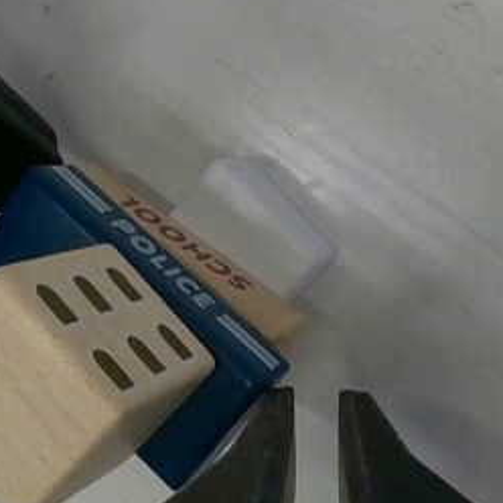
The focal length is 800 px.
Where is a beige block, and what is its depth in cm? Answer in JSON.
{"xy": [61, 364], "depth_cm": 11.0}
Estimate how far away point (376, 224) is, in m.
0.17
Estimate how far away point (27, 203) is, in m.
0.14
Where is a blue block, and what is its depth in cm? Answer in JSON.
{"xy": [57, 211], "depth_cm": 13.8}
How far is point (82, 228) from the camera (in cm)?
13.7
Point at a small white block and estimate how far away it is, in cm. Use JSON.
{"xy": [238, 209], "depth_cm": 16.3}
